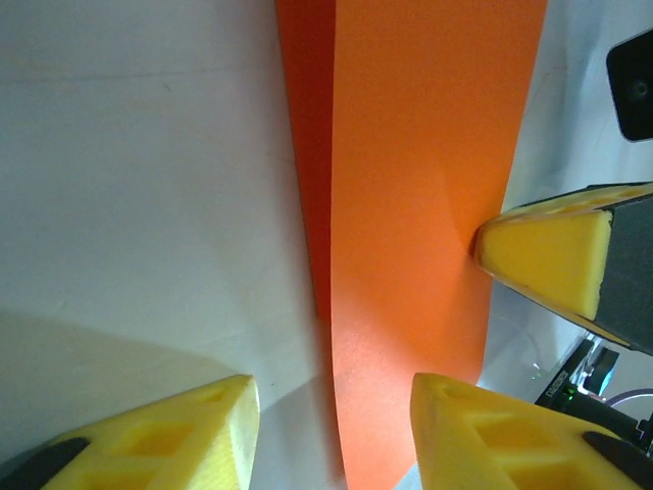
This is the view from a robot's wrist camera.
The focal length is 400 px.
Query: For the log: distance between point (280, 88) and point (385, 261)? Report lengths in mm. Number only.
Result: 56
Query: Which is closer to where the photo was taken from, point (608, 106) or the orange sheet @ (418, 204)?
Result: orange sheet @ (418, 204)
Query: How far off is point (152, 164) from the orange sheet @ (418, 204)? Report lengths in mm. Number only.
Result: 74
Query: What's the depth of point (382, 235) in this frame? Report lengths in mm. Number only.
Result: 107
